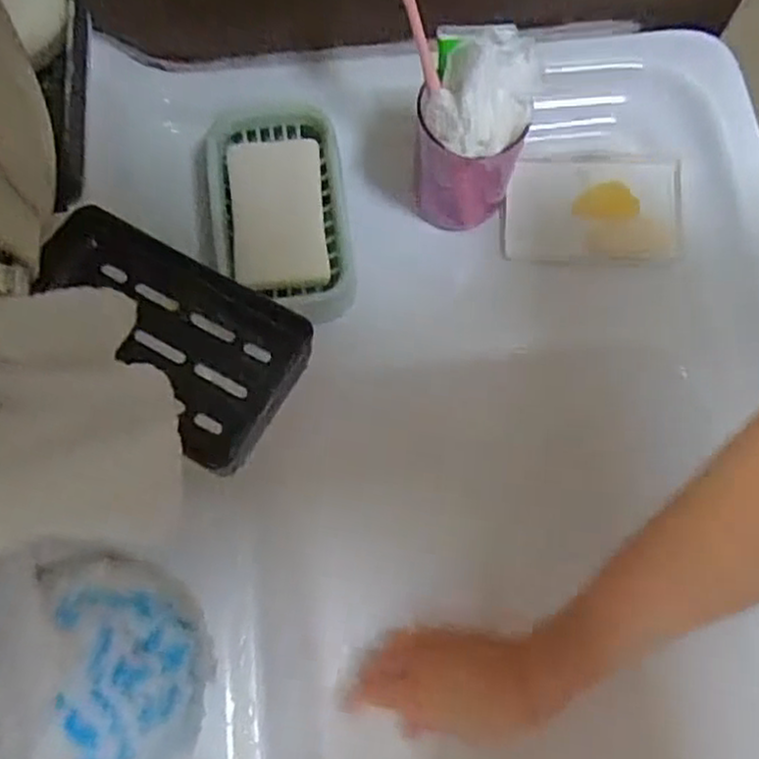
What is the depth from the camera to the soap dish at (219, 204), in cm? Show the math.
Edge pixels: (286, 107), (316, 324)
Physical size across the view ~ 14.2 cm
Size in pixels = sqrt((316 - 286)**2 + (324 - 107)**2) = 219 px
Focal length ~ 750 px
Distance = focal length * physical size / size in pixels = 750 * 14.2 / 219 = 48.6 cm
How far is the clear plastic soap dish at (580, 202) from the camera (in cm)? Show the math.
Edge pixels: (502, 211), (680, 211)
Physical size across the view ~ 12.3 cm
Size in pixels = 680 - 502 = 178 px
Distance = focal length * physical size / size in pixels = 750 * 12.3 / 178 = 51.8 cm
